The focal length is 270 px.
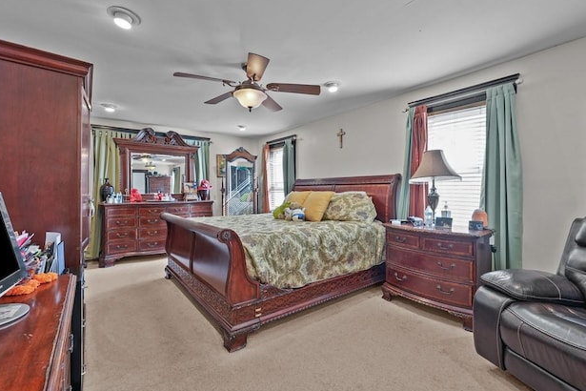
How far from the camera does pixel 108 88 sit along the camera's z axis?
3302 mm

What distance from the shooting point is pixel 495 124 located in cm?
265

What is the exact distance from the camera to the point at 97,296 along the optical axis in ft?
9.82

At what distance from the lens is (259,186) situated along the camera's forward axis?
6.31 metres

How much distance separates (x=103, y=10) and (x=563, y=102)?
12.2 feet

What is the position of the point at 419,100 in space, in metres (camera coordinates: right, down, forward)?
(1.57, -1.17, 3.30)

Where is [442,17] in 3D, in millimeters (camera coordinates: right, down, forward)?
(1116, -1324, 1987)

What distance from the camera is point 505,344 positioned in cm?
160

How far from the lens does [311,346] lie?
2.02m

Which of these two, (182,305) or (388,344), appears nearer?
(388,344)

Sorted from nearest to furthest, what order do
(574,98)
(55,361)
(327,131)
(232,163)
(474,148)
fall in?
(55,361) → (574,98) → (474,148) → (327,131) → (232,163)

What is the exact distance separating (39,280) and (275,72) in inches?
101

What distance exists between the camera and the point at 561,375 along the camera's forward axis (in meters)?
1.30

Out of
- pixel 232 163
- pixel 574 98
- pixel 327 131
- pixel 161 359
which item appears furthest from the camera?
pixel 232 163

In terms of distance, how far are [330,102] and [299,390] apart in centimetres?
344

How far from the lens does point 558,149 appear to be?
2.33 meters

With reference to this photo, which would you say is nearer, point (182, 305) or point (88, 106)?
point (88, 106)

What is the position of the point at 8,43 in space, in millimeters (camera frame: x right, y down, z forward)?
(-1452, -774, 1386)

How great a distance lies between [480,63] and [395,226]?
1847 mm

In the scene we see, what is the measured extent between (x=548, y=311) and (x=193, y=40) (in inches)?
121

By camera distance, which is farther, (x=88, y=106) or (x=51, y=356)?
(x=88, y=106)

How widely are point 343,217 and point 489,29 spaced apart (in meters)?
2.22

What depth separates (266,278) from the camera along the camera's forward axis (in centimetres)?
223
